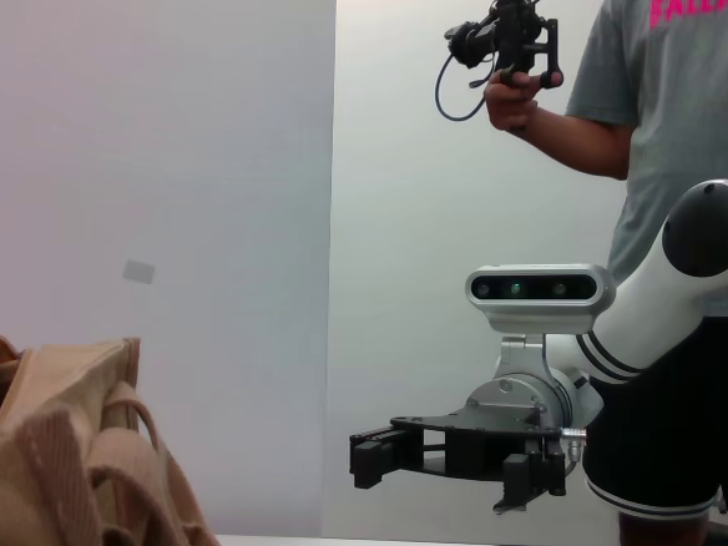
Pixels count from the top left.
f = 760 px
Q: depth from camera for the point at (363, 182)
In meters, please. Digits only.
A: 2.313
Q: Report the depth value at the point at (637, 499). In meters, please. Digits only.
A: 1.290
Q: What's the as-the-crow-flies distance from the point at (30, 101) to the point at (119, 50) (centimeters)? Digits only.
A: 11.7
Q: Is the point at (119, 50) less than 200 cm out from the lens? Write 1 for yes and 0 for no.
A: 1
